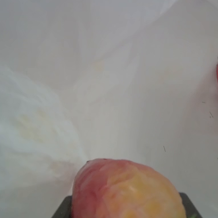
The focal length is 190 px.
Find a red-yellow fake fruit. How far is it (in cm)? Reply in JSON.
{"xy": [125, 212], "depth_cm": 6.7}
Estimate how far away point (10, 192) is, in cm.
20.2
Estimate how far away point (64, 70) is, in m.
0.234
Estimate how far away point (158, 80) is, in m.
0.214
